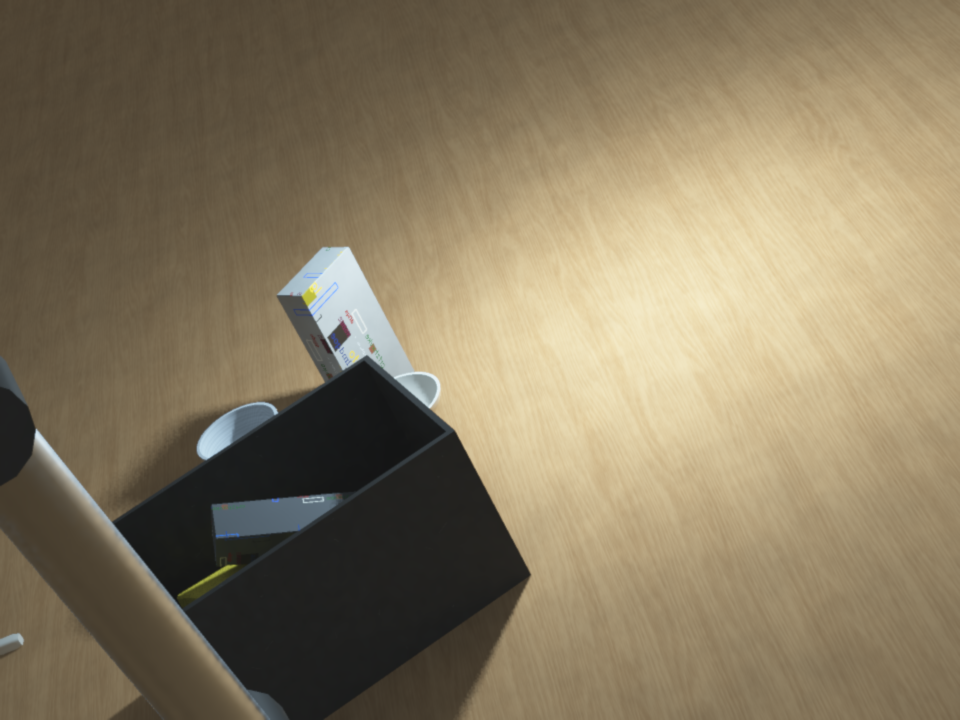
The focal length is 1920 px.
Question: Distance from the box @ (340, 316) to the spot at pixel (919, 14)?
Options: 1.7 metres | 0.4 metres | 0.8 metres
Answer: 0.8 metres

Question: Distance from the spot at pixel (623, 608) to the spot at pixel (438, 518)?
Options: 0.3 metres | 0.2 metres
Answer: 0.2 metres

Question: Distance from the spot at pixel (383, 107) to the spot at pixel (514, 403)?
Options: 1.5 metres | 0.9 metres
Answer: 0.9 metres

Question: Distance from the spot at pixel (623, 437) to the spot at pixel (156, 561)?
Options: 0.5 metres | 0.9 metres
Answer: 0.5 metres

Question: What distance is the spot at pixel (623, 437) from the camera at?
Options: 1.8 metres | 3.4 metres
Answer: 1.8 metres

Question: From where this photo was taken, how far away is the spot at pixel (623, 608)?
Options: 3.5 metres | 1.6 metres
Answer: 1.6 metres

